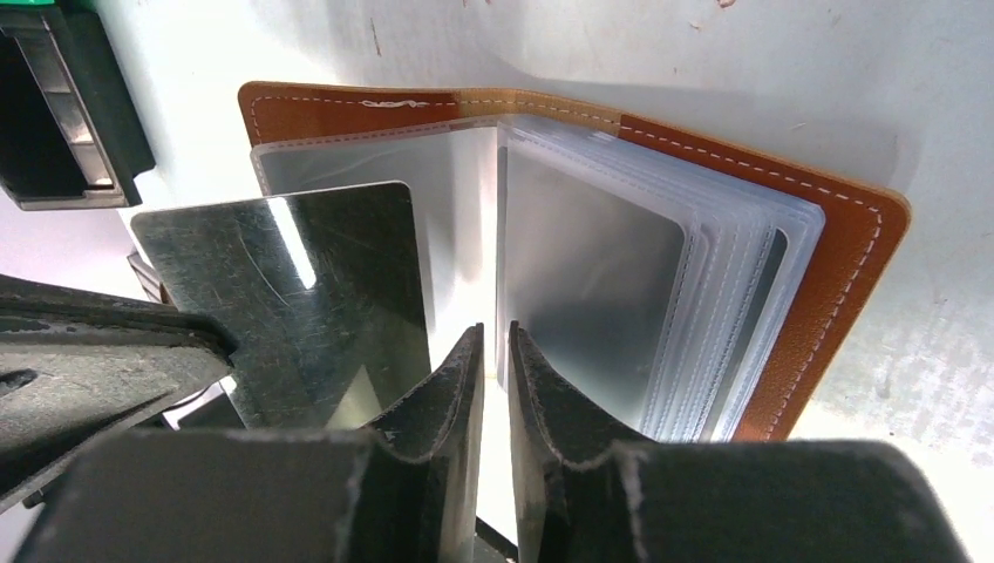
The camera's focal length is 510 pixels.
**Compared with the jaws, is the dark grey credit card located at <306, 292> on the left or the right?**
left

